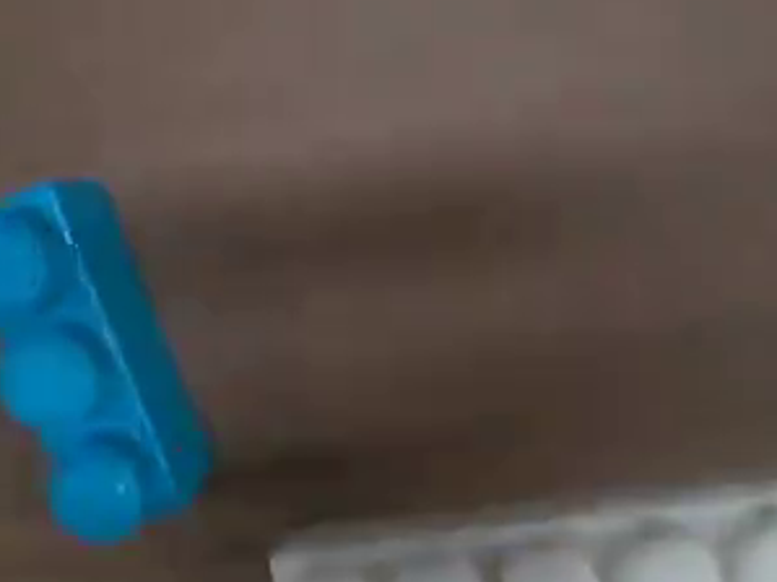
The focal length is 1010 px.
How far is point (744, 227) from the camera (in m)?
0.284
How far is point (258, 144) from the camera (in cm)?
28.9
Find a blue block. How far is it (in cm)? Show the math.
Location: (45, 266)
Opposite edges: (13, 195), (145, 520)
Size in the image = sqrt((145 - 13)**2 + (520 - 195)**2) = 351 px
True size ~ 9.1 cm
Distance from the camera = focal length * true size / size in the image = 1010 * 9.1 / 351 = 26.2 cm
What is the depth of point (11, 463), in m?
0.317
